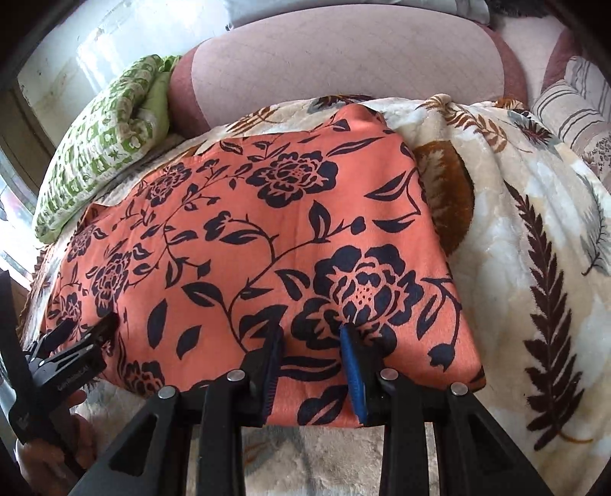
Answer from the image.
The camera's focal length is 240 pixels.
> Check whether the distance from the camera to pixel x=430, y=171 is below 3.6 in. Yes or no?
No.
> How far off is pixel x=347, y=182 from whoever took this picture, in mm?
Pixel x=347, y=182 has a depth from the camera of 154 mm.
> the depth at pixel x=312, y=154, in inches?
The distance from the camera to pixel x=312, y=154 is 7.5 in.
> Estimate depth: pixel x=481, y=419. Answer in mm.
In this image, the depth of pixel x=481, y=419 is roughly 47 mm.
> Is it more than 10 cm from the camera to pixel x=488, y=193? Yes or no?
Yes.
